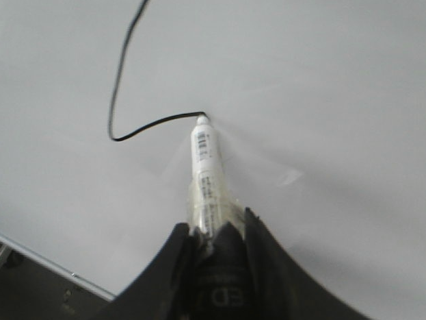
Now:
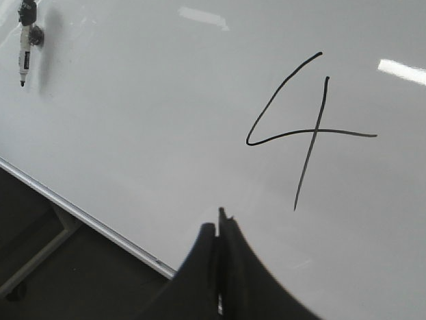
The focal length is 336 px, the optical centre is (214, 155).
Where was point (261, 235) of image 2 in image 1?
hidden
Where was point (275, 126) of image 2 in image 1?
[138, 111]
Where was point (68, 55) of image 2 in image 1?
out of view
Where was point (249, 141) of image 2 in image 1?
[114, 136]
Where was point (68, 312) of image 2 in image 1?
hidden
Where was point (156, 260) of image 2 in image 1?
[73, 274]
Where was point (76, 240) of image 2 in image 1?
hidden
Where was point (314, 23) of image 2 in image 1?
out of view
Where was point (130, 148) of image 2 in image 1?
out of view
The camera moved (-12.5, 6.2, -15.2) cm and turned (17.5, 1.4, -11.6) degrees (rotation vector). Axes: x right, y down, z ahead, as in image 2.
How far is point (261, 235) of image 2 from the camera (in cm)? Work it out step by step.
In image 1: hidden, so can't triangulate
Depth ≈ 40.9 cm
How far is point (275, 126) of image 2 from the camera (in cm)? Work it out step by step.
In image 1: (138, 111)
Lens distortion: small
With the camera's turn undone = (138, 111) rotated by (-17.5, -1.4, 11.6) degrees = (129, 198)
Parallax in x = 129 − 275 = -146 px
Pixels from centre = 129 − 214 = -85 px
Depth = (focal length × move right − pixels from centre × move ahead) / parallax = (336 × (-12.5) − (-85) × (-15.2)) / (-146) = (-4200 − 1292) / (-146) = -5492 / (-146) = 37.6 cm
